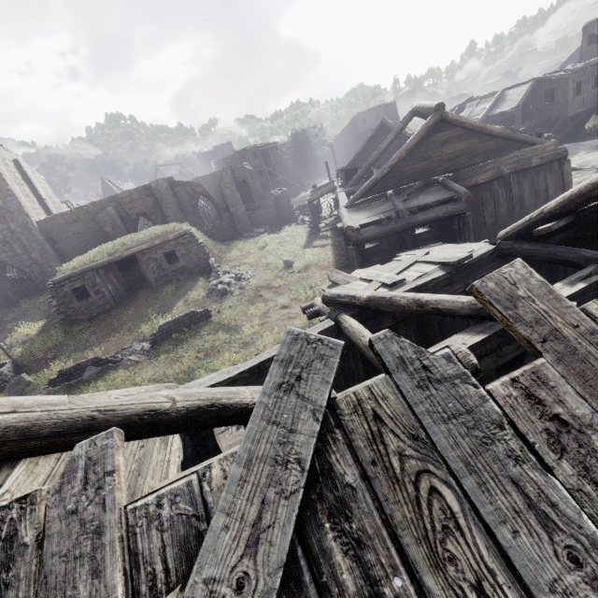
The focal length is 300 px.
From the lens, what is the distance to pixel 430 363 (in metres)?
1.71

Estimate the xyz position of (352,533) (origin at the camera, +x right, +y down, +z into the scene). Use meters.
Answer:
(0.25, 1.07, 1.36)

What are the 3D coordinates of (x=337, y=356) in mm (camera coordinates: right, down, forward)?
(232, 344, 1791)

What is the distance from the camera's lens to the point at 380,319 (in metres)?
7.35

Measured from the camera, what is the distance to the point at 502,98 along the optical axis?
26.0 meters

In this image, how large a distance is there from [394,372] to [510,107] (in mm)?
32429

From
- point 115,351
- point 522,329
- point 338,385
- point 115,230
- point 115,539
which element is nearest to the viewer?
point 115,539

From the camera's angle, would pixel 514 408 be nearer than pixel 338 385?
Yes

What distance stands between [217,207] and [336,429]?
28.3 m

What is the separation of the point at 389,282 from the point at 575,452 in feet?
21.2

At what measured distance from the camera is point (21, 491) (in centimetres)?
278

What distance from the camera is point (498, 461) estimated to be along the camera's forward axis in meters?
1.41

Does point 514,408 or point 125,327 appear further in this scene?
point 125,327

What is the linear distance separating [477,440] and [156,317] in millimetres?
17652

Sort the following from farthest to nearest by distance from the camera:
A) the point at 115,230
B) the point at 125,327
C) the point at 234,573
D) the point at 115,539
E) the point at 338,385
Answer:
1. the point at 115,230
2. the point at 125,327
3. the point at 338,385
4. the point at 115,539
5. the point at 234,573

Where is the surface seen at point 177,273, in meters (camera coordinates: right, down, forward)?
(-7.89, -1.66, 19.36)

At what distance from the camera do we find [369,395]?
1667 mm

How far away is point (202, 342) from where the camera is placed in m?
13.9

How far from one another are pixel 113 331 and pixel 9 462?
51.5ft

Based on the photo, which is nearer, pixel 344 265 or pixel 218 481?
pixel 218 481

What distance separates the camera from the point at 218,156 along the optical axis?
60.5 metres

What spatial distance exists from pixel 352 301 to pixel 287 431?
577 centimetres

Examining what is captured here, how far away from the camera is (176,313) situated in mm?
15680
